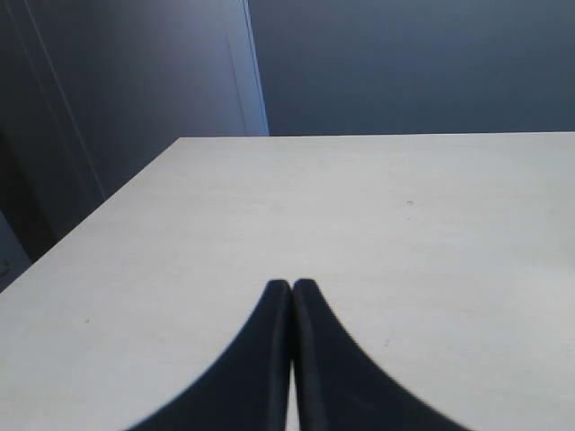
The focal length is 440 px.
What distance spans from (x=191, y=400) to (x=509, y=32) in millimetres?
944

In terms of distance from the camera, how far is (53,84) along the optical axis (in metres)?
1.243

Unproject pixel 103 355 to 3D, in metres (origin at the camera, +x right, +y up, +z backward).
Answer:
(-0.153, -0.134, -0.376)

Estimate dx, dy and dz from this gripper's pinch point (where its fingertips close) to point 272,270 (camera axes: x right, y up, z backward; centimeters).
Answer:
(-1.5, -4.5, -33.1)

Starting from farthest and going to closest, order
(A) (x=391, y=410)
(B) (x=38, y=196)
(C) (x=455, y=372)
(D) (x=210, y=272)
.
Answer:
1. (B) (x=38, y=196)
2. (D) (x=210, y=272)
3. (C) (x=455, y=372)
4. (A) (x=391, y=410)

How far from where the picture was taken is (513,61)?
2.831 feet

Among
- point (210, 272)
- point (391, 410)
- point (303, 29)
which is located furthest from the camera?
point (303, 29)

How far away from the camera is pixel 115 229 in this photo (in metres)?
0.556

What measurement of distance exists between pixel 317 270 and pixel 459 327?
0.140 m

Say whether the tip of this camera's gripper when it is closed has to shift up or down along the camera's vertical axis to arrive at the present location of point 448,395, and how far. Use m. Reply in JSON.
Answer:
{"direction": "down", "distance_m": 0.106}

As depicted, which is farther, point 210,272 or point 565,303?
point 210,272

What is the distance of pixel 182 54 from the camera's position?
1.052 m

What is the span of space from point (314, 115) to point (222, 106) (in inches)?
9.68

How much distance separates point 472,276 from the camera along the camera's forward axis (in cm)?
40.9

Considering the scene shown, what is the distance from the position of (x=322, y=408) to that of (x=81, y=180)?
1472 millimetres

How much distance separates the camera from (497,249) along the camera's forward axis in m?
0.438

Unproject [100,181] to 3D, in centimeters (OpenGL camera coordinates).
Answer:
(-58.3, 4.3, -139.6)

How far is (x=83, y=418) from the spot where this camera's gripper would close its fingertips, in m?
0.283

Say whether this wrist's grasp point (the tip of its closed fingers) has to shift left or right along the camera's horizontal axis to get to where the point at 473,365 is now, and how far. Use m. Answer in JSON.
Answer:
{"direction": "right", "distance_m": 0.136}

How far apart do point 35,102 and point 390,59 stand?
985mm

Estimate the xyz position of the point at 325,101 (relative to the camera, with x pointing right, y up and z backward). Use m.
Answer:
(0.089, 0.211, -0.988)

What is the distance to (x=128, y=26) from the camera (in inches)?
41.85

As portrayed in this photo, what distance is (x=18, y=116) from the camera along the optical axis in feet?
4.188

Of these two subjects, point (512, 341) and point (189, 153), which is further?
point (189, 153)

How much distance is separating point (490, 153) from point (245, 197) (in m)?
0.346

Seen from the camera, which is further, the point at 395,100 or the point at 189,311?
the point at 395,100

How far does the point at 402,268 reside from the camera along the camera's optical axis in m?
0.429
